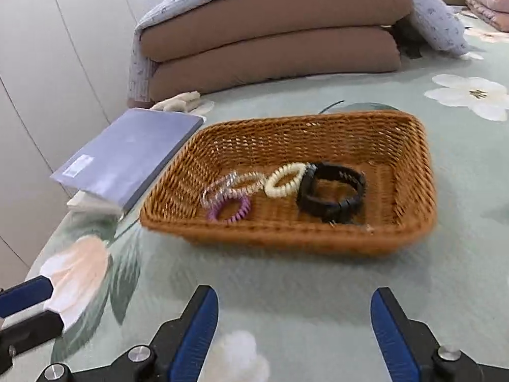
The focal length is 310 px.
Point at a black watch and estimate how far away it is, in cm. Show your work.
Position in the image: (332, 211)
Edges: (298, 188), (363, 198)
Size in pixels = √((363 - 298)² + (198 - 188)²) = 66 px
Actual size ≈ 6.0 cm
Depth = focal length · actual size / size in pixels = 310 · 6.0 / 66 = 28.2 cm
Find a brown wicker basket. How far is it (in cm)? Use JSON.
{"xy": [386, 145], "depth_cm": 34.7}
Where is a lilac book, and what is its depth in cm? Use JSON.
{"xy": [117, 166], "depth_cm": 44.3}
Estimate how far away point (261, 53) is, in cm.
60.4
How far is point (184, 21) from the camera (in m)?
0.567
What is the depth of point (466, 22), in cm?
91.9
